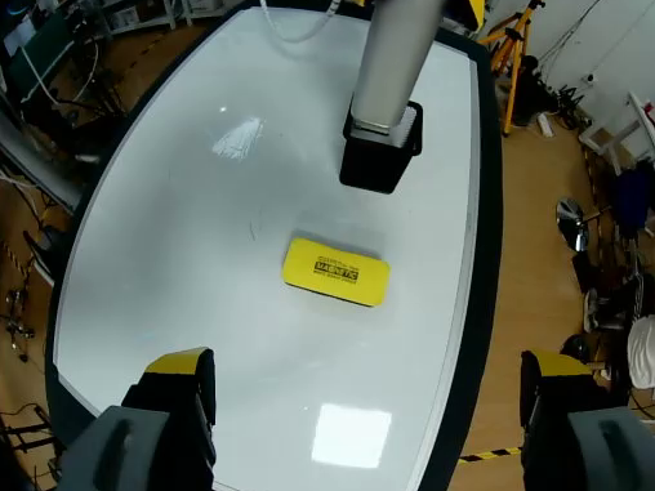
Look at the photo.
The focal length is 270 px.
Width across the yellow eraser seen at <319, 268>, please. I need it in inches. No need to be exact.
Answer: 2 in
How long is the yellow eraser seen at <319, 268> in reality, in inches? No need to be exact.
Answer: 4 in
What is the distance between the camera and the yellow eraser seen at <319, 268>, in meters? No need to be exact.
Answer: 0.27 m
